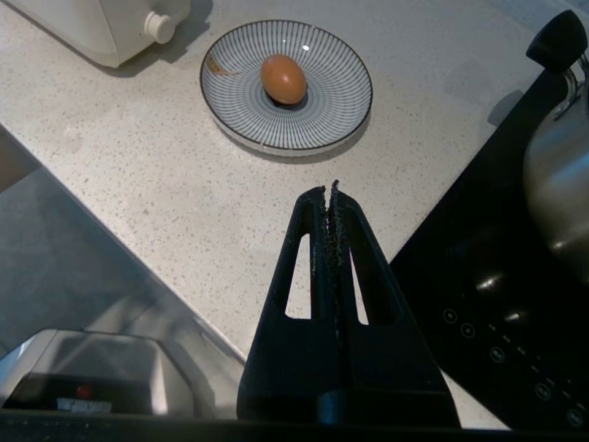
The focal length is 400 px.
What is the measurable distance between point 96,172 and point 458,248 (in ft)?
1.145

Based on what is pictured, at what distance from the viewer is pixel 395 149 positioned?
429 mm

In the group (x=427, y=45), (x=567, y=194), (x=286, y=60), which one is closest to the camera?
(x=567, y=194)

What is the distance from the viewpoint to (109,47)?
1.247ft

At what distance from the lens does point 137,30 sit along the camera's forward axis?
15.38 inches

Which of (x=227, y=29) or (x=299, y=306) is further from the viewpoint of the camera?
(x=227, y=29)

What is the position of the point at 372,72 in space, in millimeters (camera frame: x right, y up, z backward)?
(92, 177, -476)

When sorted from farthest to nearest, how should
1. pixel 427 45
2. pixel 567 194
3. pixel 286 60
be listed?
pixel 427 45
pixel 286 60
pixel 567 194

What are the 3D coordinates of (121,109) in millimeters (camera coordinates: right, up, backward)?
(-179, 115, -405)

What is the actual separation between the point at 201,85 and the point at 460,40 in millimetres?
353

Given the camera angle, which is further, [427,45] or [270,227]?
[427,45]

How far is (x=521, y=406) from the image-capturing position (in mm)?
312

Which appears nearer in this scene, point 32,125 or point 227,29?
point 32,125

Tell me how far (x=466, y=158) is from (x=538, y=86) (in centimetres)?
16.4

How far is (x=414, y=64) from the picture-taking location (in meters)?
0.492

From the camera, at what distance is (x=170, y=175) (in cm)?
38.0

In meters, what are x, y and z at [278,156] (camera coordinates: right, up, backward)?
(-0.017, 0.065, -0.405)

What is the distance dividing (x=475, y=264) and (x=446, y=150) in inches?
5.39

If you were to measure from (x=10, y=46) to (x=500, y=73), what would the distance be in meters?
0.572

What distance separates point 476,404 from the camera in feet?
1.023

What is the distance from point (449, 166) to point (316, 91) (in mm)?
166

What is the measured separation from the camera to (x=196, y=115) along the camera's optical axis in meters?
0.415

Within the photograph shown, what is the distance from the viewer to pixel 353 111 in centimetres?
42.3
